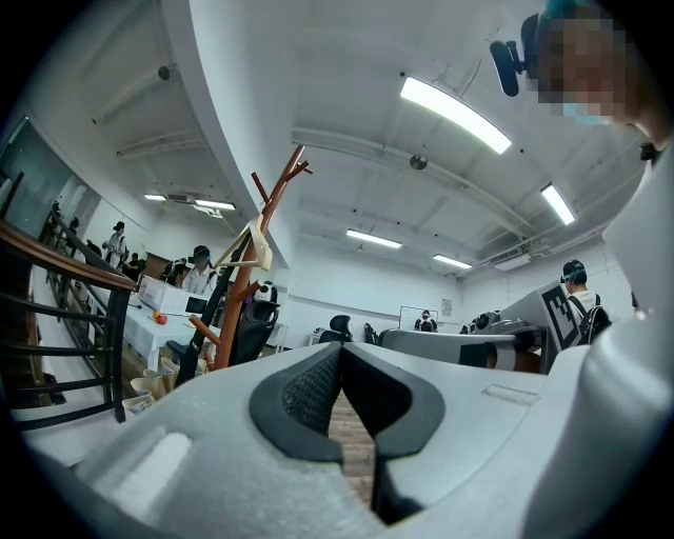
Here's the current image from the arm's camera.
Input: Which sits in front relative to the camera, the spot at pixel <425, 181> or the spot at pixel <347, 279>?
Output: the spot at pixel <425, 181>
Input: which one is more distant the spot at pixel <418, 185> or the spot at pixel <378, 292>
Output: the spot at pixel <378, 292>
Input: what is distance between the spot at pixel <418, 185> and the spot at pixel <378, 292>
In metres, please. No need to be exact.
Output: roughly 2.8 metres
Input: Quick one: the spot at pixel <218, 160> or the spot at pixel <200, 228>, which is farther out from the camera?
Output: the spot at pixel <200, 228>
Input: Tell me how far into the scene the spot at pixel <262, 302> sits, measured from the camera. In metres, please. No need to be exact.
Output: roughly 1.0 metres
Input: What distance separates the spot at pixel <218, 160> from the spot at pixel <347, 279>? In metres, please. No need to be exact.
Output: roughly 3.7 metres
